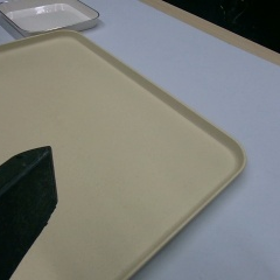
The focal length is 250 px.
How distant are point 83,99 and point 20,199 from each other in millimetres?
273

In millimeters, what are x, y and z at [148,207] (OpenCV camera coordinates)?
(8, 61, 230)

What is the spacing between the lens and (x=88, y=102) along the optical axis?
329mm

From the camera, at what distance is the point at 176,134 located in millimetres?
294

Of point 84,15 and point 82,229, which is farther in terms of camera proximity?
point 84,15

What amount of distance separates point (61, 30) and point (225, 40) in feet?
1.012

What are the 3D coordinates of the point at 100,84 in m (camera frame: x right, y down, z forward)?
(-0.054, -0.077, 0.357)

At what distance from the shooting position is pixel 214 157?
0.272 m

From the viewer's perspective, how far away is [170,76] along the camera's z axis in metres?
0.385

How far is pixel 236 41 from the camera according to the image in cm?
49.2

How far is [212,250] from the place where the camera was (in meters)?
0.205

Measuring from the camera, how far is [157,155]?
10.67 inches

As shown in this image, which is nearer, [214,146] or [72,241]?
[72,241]

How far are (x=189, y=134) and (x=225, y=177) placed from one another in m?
0.068

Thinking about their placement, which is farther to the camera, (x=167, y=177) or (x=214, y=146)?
(x=214, y=146)

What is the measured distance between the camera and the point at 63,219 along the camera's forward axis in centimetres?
21.9

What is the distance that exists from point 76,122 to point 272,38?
5.755 feet
